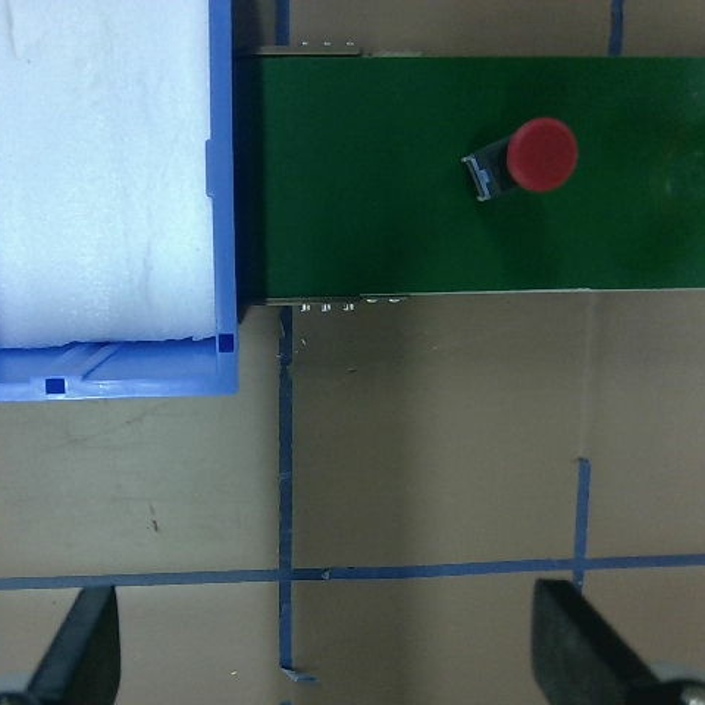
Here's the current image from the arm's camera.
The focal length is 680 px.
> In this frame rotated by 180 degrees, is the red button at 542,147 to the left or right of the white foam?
left
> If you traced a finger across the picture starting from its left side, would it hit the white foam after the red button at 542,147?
no
